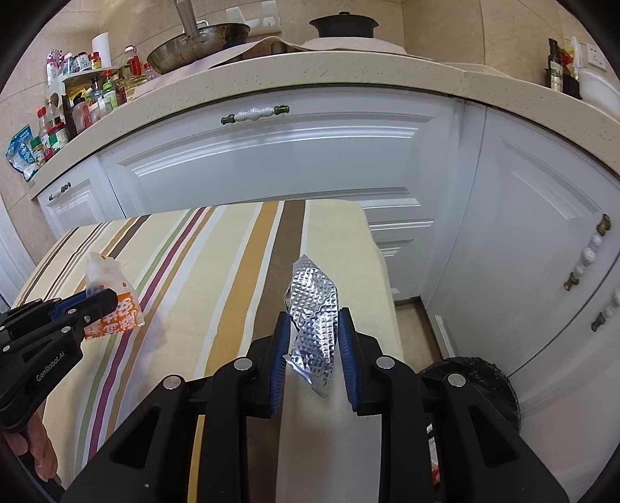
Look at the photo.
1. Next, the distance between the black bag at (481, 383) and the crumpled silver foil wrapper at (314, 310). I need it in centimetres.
roughly 44.6cm
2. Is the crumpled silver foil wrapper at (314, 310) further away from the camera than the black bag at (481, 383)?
no
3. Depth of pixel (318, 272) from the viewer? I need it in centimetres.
roughly 13.4cm
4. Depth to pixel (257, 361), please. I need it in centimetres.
roughly 8.2cm
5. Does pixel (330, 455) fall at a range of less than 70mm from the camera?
no
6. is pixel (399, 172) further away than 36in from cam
no
